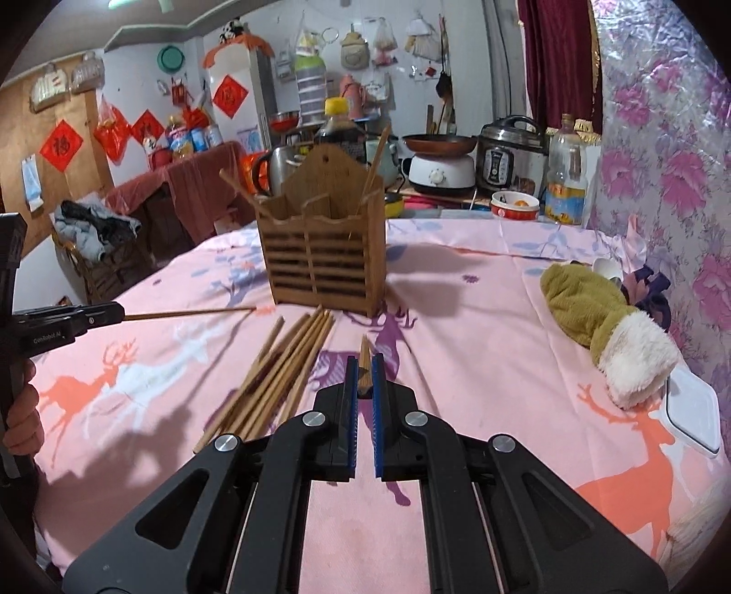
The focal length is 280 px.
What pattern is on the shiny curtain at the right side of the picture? It has large pink flowers on a silvery-grey background.
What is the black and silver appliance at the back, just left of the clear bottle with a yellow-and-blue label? An electric pressure cooker or rice cooker
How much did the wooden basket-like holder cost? Can't tell from the photo
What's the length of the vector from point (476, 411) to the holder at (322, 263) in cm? approx. 23 cm
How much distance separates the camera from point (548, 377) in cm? approx. 21 cm
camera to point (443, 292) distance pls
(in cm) approx. 35 cm
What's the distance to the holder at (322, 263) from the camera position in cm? approx. 32 cm
